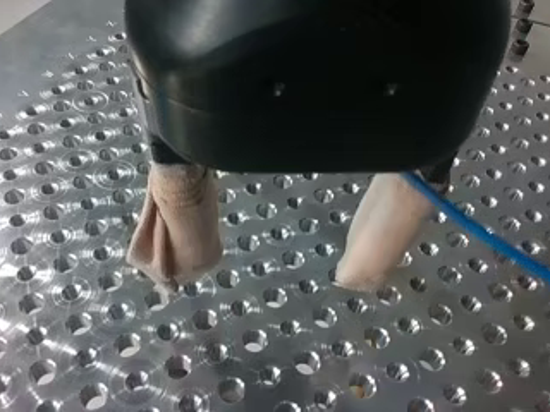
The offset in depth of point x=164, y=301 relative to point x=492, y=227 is -37 millimeters.
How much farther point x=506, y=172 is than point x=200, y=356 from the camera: 77 millimeters.
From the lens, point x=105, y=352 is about 179 millimeters away.
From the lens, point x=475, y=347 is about 193 millimeters away.
